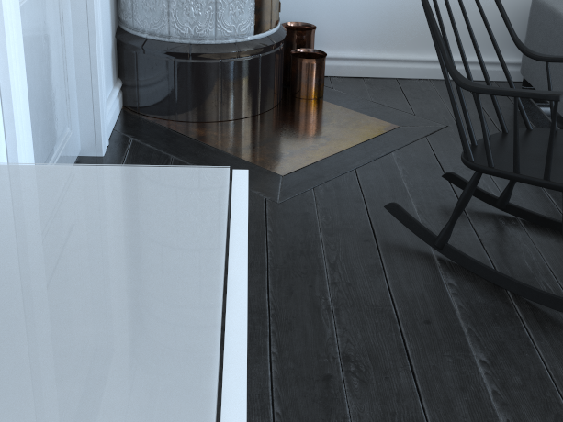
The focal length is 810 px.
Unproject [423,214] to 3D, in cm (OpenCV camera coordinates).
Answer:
(49, 1, 274)

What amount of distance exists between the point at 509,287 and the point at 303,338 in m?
0.65

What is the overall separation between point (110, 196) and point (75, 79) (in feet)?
24.7

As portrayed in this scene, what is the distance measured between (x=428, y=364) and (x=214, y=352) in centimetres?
796

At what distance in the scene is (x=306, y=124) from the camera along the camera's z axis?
136 inches

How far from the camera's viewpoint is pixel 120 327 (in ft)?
32.4

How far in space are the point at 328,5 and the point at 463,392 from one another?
2.46 metres

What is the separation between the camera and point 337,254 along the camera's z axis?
249cm

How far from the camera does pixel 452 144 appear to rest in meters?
3.32

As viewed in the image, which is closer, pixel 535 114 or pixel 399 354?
pixel 399 354

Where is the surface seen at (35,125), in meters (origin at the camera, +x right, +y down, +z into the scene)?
(-0.71, -0.25, 2.41)

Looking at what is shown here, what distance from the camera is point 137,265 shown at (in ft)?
33.3

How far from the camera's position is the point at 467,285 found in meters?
2.35

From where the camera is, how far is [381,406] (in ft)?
6.18

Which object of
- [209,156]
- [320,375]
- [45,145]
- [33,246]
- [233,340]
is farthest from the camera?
[33,246]

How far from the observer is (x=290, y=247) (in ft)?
8.27

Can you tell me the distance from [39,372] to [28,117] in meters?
8.07

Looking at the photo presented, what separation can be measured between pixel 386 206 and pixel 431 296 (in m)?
0.42

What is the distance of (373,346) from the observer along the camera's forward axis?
208 centimetres

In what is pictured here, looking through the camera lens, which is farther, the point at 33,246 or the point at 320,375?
the point at 33,246

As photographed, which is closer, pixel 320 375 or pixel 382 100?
pixel 320 375

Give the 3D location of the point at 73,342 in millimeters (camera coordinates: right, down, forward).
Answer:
(-2391, 1514, 9721)

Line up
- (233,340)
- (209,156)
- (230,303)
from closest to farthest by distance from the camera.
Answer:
(233,340) < (230,303) < (209,156)
